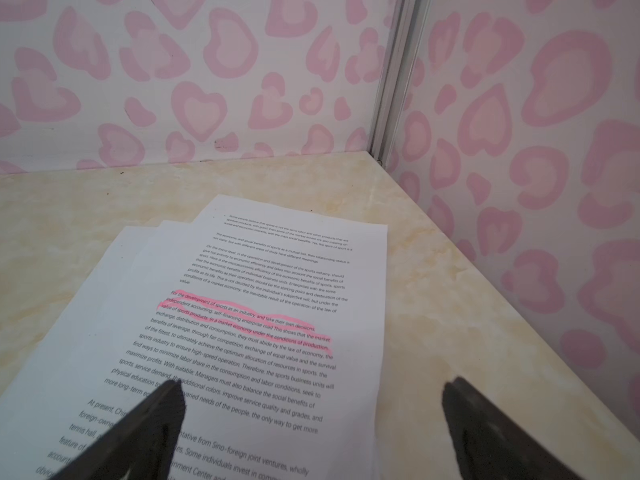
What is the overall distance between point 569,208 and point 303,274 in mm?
258

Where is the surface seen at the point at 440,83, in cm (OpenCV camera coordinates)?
(16.4, -20.1, 37.4)

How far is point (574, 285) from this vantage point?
0.27 metres

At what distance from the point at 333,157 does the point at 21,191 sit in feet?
1.31

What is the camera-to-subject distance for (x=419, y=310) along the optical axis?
9.41 inches

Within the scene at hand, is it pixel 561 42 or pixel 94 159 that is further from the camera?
pixel 94 159

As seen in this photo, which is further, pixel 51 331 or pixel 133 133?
pixel 133 133

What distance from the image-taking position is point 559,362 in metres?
0.22

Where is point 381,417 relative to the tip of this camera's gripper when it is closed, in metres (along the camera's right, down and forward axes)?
(0.043, 0.056, 0.080)

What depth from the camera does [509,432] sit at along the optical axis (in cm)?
6.9

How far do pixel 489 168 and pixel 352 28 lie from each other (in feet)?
0.86

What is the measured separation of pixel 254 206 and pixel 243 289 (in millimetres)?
120

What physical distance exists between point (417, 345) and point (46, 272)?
1.045ft

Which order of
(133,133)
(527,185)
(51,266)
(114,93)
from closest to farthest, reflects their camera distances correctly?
1. (51,266)
2. (527,185)
3. (114,93)
4. (133,133)

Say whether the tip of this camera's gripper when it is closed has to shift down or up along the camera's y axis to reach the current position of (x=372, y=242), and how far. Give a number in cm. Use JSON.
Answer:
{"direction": "up", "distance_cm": 4.8}

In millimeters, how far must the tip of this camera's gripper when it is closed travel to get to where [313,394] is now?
95

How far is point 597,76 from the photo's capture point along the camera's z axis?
230mm

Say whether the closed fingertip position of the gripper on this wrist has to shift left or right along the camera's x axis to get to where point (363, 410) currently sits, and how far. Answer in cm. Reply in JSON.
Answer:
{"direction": "right", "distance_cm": 3.1}

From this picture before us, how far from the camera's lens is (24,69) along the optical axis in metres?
0.30

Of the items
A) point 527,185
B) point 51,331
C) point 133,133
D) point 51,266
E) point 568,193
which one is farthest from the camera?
point 133,133

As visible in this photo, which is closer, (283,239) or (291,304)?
(291,304)

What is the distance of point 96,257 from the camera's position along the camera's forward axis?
24.2 centimetres

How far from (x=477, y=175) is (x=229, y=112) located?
1.153 feet

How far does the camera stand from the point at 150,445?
2.95 inches

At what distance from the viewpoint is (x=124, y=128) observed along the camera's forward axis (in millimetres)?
365

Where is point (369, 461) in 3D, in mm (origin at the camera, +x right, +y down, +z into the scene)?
(28, 120, 156)

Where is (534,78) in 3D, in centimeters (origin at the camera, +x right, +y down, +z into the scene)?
(21.0, -14.9, 27.1)
